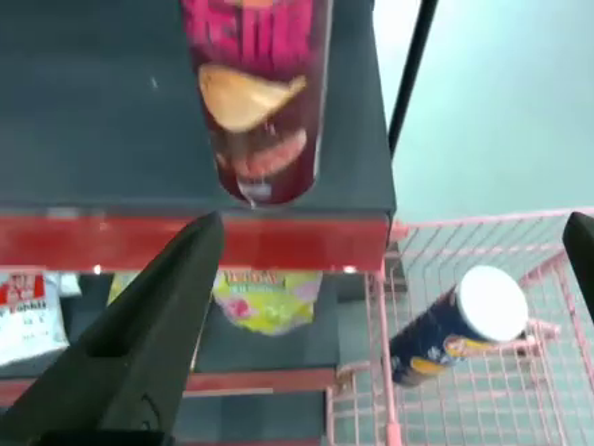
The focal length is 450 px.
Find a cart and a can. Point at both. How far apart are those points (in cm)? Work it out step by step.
Cart: at (519, 414), depth: about 113.3 cm
Can: at (258, 39), depth: about 16.8 cm
Difference in the image plane: about 67.4 cm
Depth difference = 113.3 - 16.8 = 96.5 cm
Total distance = sqrt(difference in the image plane^2 + depth difference^2) = sqrt(67.4^2 + 96.5^2) = 117.7 cm
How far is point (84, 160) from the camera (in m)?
0.28
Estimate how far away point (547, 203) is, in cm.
157.3
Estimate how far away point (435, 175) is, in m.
1.57
